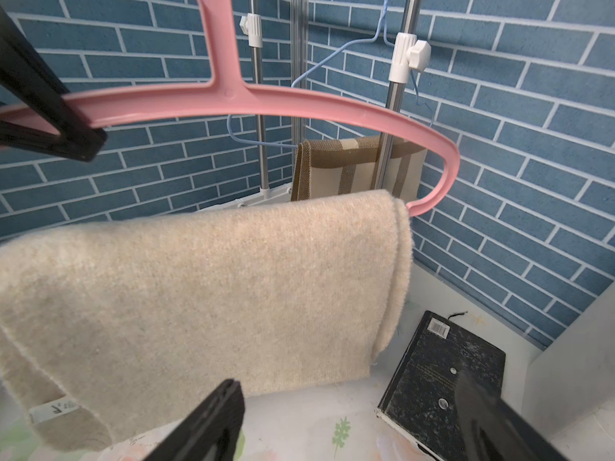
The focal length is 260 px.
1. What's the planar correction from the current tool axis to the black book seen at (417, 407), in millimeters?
Right: 108 mm, down: 289 mm.
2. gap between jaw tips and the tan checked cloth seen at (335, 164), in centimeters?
~32.8 cm.
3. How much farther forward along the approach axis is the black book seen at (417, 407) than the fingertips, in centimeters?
~17.7 cm.
